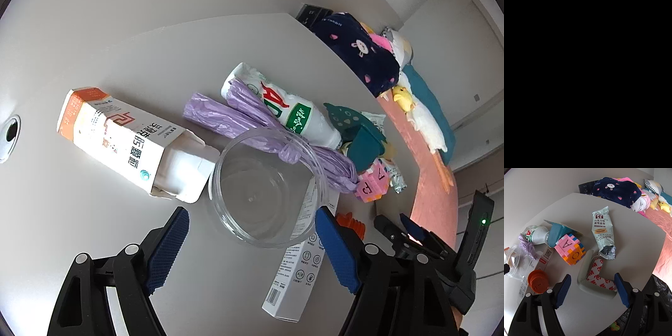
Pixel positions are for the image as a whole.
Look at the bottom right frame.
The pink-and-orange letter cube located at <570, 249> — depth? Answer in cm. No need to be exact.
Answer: 12 cm.
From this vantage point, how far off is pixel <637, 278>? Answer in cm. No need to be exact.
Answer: 12 cm.
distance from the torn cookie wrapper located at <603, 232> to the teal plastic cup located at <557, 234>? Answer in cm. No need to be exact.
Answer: 9 cm.
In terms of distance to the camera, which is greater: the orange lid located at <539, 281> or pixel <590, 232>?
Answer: Pixel <590, 232>.
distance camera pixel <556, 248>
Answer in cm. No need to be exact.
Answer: 13 cm.
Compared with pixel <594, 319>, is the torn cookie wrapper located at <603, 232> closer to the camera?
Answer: No.
